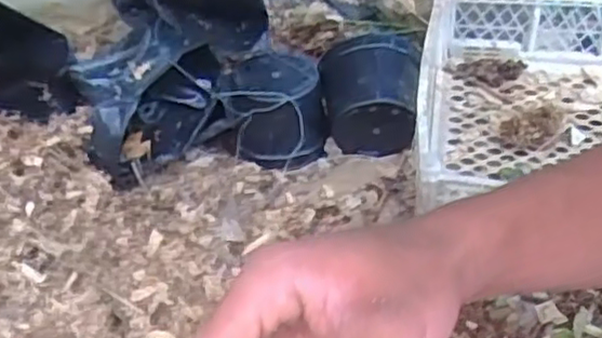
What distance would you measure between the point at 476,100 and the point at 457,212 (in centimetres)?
71.6

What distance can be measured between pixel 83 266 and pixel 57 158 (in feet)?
0.466

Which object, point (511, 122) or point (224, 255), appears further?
point (511, 122)

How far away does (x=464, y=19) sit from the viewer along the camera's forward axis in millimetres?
1023

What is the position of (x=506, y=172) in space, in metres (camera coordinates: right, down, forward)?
(0.259, 0.004, 0.896)

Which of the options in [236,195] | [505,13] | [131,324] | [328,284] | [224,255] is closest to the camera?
[328,284]

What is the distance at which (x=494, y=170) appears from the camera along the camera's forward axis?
0.901 metres

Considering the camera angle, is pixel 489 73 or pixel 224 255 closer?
pixel 224 255

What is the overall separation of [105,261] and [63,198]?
0.083 metres

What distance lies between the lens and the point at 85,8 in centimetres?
115.2

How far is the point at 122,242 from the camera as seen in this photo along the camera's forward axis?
743 mm

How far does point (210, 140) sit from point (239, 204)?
12.2cm

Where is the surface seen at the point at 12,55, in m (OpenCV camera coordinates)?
(-0.399, -0.157, 1.038)

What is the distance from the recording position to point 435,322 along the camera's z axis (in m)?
0.277

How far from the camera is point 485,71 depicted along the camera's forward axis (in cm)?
103.5

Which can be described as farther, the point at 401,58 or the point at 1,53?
the point at 1,53

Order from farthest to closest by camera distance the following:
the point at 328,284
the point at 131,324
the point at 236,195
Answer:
the point at 236,195
the point at 131,324
the point at 328,284

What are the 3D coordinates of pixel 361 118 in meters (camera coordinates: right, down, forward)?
(0.075, -0.063, 0.895)

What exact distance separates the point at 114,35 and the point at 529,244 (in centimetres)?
96.3

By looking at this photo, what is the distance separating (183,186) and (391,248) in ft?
2.016

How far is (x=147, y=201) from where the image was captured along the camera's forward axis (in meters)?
0.824

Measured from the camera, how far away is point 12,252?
0.667 m

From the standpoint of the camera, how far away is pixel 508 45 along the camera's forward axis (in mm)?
1039
